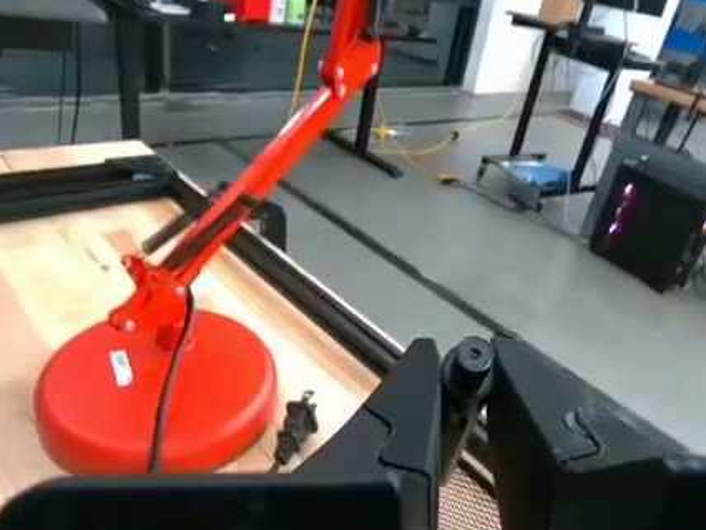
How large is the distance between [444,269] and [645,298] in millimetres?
973

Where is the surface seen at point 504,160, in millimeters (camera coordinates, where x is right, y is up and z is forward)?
(970, 669, 3368)

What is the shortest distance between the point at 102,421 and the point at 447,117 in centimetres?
469.0

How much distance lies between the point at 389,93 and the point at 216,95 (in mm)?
1677

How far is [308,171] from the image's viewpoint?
3.09m

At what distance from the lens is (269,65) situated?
13.475 ft

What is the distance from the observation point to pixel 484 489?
348 mm

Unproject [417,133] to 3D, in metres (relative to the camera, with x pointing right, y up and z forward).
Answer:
(0.504, 1.004, 4.102)

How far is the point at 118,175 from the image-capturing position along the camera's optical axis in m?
0.65

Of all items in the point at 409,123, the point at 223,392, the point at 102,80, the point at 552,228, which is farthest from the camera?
the point at 409,123

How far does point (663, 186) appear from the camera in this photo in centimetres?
239.7

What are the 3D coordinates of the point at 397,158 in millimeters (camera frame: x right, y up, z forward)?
(303, 699, 3539)

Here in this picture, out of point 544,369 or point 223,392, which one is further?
point 223,392

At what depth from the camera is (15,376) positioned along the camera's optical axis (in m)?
0.39

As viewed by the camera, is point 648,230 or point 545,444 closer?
point 545,444

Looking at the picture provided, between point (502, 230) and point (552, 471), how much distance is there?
9.465 ft

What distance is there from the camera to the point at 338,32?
0.38 m

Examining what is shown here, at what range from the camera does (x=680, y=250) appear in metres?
2.38

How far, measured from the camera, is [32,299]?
1.495 feet

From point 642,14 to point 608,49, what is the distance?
0.25 meters

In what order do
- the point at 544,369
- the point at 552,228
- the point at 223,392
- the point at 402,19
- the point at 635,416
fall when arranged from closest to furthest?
the point at 544,369 → the point at 223,392 → the point at 635,416 → the point at 552,228 → the point at 402,19

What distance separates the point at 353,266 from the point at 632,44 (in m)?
1.94

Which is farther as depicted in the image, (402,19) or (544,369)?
(402,19)
